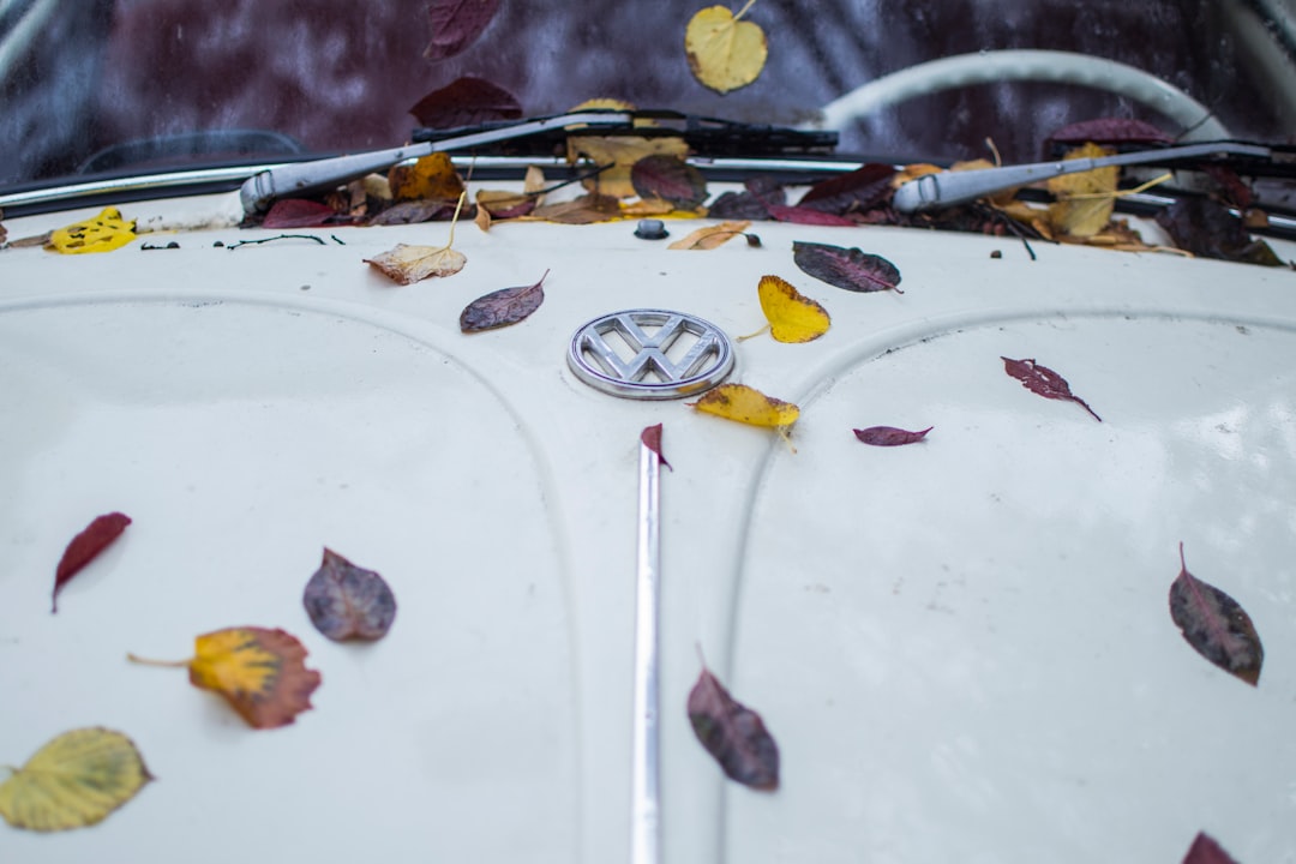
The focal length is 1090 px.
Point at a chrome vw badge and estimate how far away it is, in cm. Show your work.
Position in the image: (651, 354)
Edges: (568, 353), (732, 357)
Apparent size = √((732 - 568)² + (357 - 353)²) = 164 px
Real size ≈ 7.8 cm
Distance from the camera = focal length · real size / apparent size = 1090 · 7.8 / 164 = 51.8 cm
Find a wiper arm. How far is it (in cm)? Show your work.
Position in the image: (378, 161)
Edges: (239, 192), (631, 114)
Apparent size = √((631 - 239)² + (192 - 114)²) = 400 px
Real size ≈ 25.3 cm
Distance from the camera = focal length · real size / apparent size = 1090 · 25.3 / 400 = 68.9 cm
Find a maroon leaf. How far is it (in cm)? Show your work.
Position in the image: (1216, 625)
Edges: (1176, 577), (1259, 682)
Apparent size = √((1259 - 1176)² + (682 - 577)²) = 134 px
Real size ≈ 5.1 cm
Distance from the camera = focal length · real size / apparent size = 1090 · 5.1 / 134 = 41.5 cm
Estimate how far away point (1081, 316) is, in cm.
58.9
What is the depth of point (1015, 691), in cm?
39.2
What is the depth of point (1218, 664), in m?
0.411
